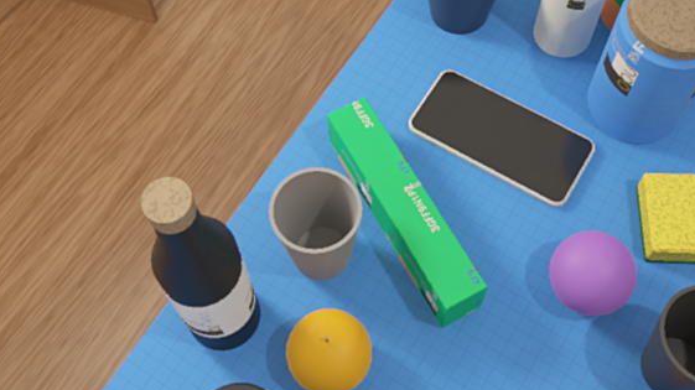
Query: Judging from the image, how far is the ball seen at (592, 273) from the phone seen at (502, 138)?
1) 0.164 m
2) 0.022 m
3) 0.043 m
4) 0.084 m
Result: 1) 0.164 m
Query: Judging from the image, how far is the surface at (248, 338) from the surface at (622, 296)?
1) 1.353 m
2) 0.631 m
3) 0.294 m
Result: 3) 0.294 m
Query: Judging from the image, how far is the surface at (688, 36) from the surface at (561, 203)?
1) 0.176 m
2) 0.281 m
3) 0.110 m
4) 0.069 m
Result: 1) 0.176 m
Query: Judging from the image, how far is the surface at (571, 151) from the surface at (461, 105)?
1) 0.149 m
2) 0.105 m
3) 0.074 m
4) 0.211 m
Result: 2) 0.105 m
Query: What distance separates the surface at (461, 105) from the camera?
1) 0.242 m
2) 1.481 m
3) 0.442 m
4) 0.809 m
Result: 4) 0.809 m
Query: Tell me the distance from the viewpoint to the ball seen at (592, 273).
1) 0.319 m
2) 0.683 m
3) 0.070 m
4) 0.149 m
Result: 2) 0.683 m
